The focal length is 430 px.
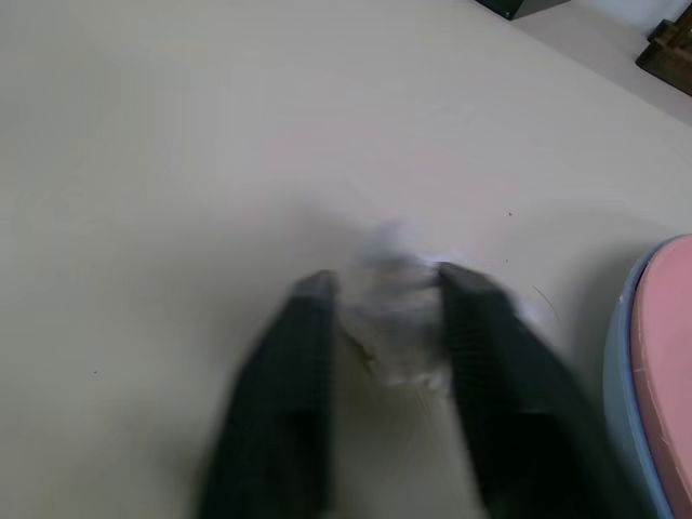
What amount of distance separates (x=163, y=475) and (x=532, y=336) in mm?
75

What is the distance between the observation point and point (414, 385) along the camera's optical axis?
9.4 cm

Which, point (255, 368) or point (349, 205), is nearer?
point (255, 368)

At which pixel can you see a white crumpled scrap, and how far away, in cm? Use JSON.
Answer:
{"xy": [398, 315], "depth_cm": 9.8}

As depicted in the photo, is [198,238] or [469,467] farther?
[198,238]

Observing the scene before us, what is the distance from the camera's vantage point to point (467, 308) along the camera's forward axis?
0.260 ft

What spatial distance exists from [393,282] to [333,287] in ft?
0.060

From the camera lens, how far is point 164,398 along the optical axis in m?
0.091

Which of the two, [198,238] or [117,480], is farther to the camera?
[198,238]

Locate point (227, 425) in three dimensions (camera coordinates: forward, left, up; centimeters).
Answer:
(6.2, 1.7, -2.5)

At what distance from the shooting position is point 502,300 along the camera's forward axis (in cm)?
7.8

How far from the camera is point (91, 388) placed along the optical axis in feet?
0.298

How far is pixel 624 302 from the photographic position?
0.124 m

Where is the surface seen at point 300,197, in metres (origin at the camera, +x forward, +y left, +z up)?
(0.147, 0.015, 0.021)

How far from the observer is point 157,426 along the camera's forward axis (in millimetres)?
88

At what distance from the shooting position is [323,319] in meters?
0.075

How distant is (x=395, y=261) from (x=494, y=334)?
0.124 feet

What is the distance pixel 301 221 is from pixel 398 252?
4.6 centimetres
